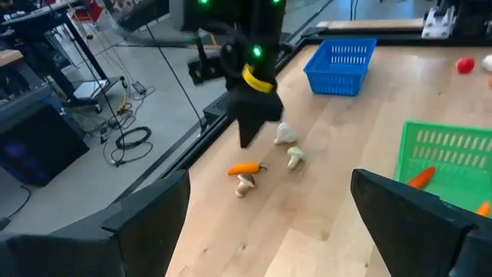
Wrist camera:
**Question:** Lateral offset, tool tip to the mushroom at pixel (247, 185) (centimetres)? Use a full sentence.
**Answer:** The left/right displacement of the mushroom at pixel (247, 185) relative to the tool tip is 1.2 cm to the left.

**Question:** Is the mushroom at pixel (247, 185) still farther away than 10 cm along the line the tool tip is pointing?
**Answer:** yes

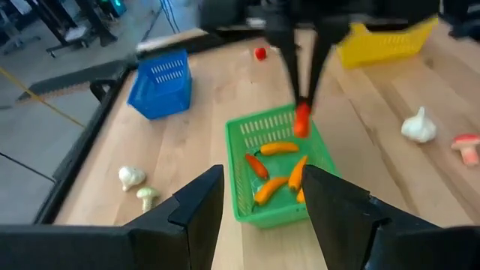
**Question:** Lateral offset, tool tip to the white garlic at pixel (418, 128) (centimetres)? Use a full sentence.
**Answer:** The left/right displacement of the white garlic at pixel (418, 128) relative to the tool tip is 20.7 cm to the right.

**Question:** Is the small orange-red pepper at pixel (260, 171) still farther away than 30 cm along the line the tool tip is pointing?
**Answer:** no

